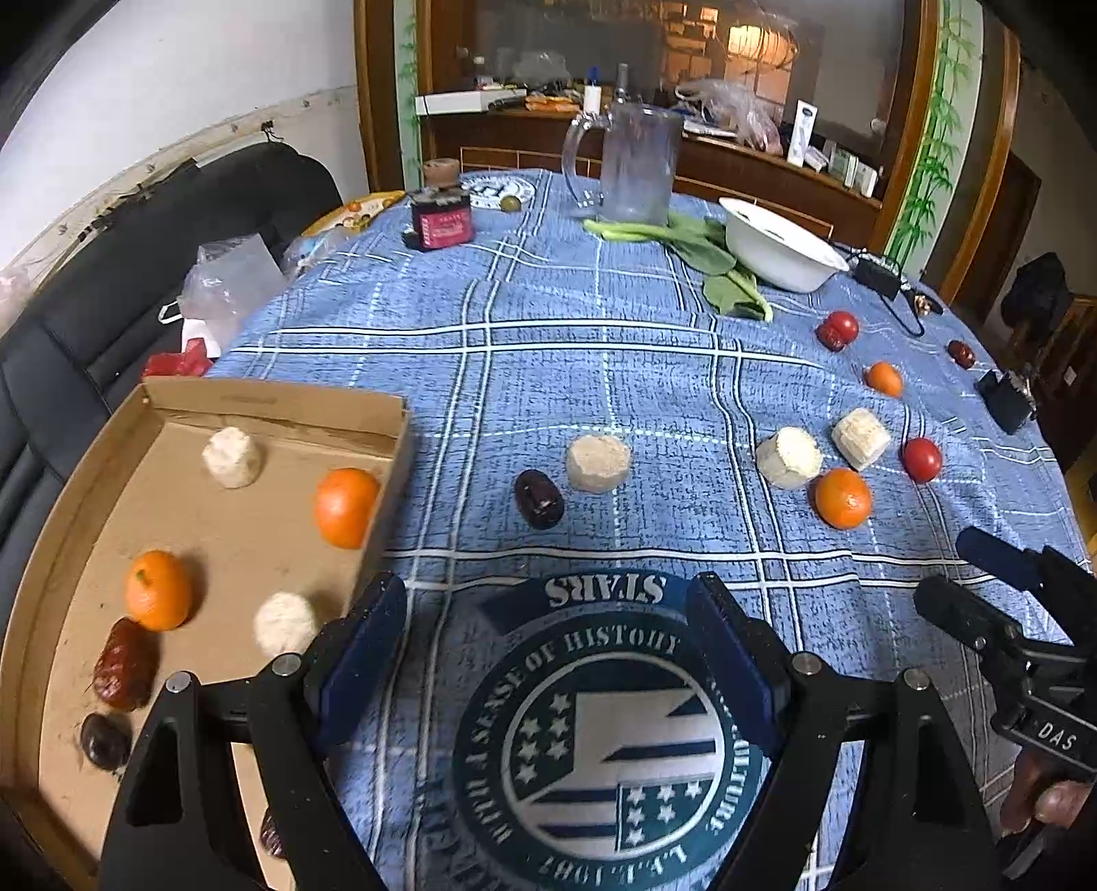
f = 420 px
Operator: To push the shallow cardboard tray at (253, 533) off the nearer of the photo's left and right edges, which side of it do I poke, left or right?
Robot: right
Operator: Would a gripper nudging the shallow cardboard tray at (253, 533) straight to the image's vertical midline push it left or right?
Robot: right
